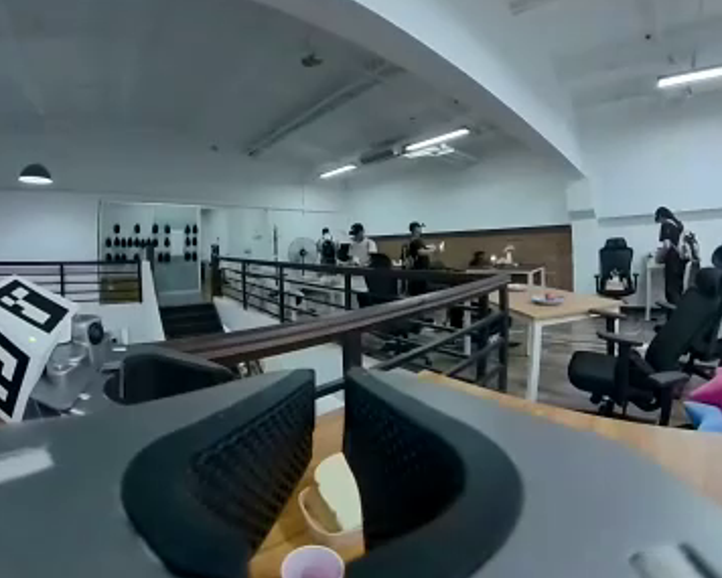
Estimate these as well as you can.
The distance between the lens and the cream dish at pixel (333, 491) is 49.0 cm.
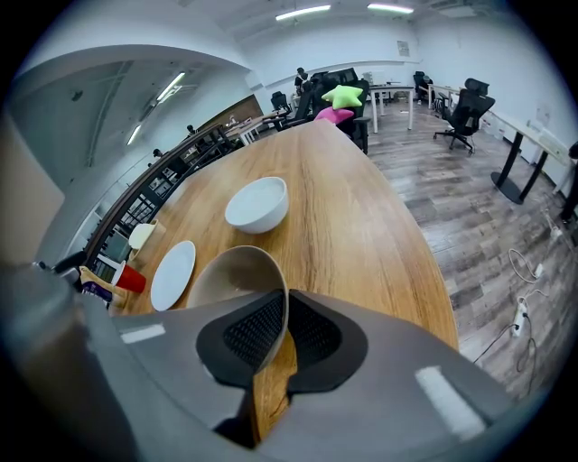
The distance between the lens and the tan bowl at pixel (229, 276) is 14.0 cm.
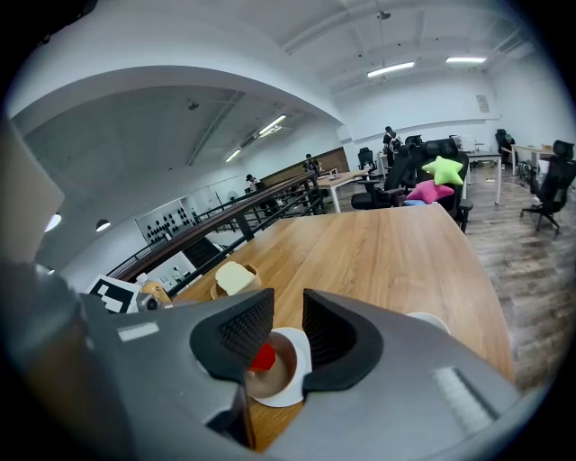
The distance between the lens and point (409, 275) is 25.3 cm.
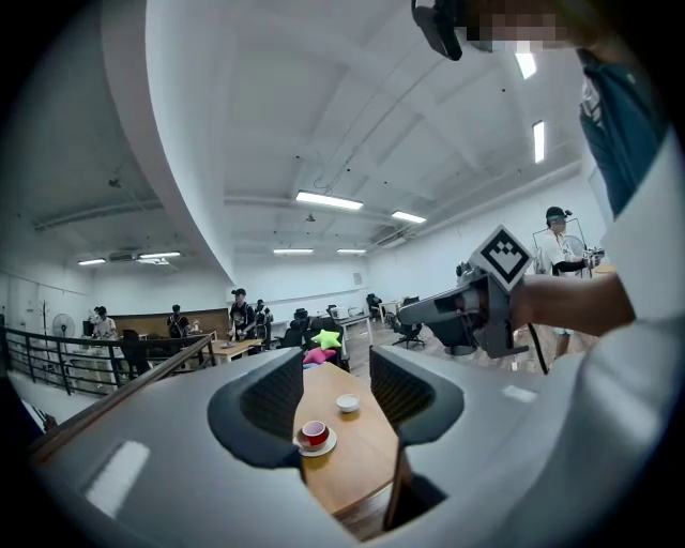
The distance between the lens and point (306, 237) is 536.3 cm.
